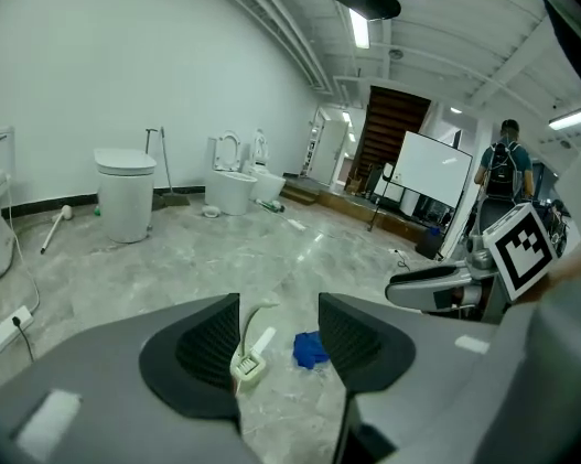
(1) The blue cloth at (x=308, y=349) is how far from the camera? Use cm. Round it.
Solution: 57 cm
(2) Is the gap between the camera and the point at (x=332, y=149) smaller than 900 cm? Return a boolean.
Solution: true
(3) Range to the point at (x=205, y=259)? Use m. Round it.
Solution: 0.88 m
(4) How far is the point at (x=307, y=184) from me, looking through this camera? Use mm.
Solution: 3577 mm
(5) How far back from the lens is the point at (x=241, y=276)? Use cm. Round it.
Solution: 86 cm
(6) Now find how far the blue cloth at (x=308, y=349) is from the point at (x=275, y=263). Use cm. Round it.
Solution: 56 cm
